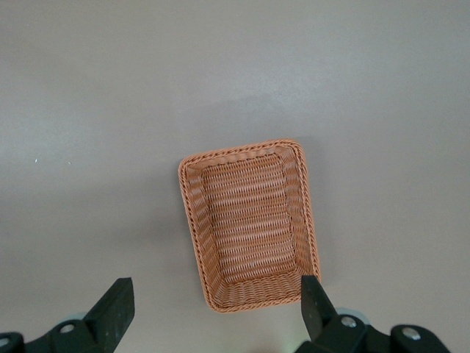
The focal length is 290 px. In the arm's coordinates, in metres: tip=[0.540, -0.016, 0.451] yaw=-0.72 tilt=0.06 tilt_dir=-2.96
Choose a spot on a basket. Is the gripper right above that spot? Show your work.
Basket: pixel (245, 193)
Spot straight below the gripper: (237, 171)
Gap right in the image ≈ 0.018 m
Gap up in the image ≈ -0.046 m
Image right, in the arm's axes = (cos(yaw), sin(yaw)) = (cos(-0.72), sin(-0.72)) = (0.752, -0.659)
Image up, in the arm's axes = (-sin(yaw), cos(yaw)) = (0.659, 0.752)
Move = gap right × image right + gap up × image up = 0.018 × (0.752, -0.659) + (-0.046) × (0.659, 0.752) = (-0.017, -0.046) m
Target = tip + move = (0.540, -0.016) + (-0.017, -0.046) = (0.523, -0.062) m
Length of the move = √((-0.017)² + (-0.046)²) = 0.049 m
Lined up (within 0.02 m)? 0.049 ≥ 0.02, so no
